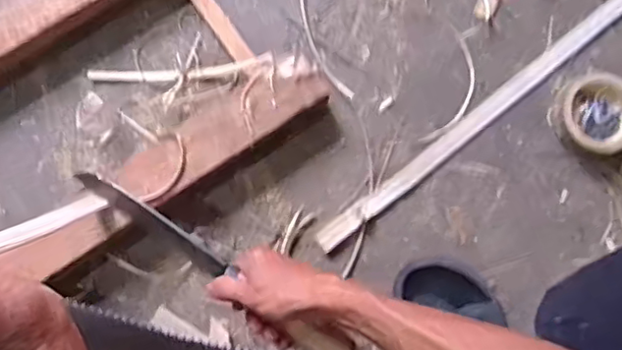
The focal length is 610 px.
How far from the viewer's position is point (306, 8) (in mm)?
677

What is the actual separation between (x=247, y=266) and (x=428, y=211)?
0.727ft

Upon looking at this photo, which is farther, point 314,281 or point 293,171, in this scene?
point 293,171

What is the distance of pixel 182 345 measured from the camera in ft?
1.934

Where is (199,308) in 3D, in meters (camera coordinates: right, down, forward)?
(-0.113, 0.135, 0.631)

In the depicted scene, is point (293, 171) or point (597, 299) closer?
point (597, 299)

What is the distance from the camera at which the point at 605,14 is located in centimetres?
68.8

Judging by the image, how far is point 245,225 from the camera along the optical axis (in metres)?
0.642

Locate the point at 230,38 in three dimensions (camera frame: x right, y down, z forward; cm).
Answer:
(-8.7, -14.7, 65.7)

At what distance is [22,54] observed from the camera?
2.054ft

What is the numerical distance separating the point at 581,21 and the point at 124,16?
514mm

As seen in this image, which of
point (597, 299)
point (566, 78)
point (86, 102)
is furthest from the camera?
point (566, 78)

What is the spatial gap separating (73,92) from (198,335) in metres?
0.290

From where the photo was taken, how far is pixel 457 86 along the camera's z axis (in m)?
0.672

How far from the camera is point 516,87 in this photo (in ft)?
2.220

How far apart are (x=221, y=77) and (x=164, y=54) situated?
0.069 meters

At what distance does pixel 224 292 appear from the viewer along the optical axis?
524 mm

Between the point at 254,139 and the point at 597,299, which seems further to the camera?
the point at 254,139

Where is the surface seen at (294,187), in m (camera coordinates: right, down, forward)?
(-0.018, 0.013, 0.654)

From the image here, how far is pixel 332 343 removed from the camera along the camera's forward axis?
1.659ft

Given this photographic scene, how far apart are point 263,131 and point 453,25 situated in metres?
0.247

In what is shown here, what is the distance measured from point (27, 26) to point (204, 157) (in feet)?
0.747

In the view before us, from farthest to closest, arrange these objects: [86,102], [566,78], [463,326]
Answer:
[566,78] > [86,102] > [463,326]
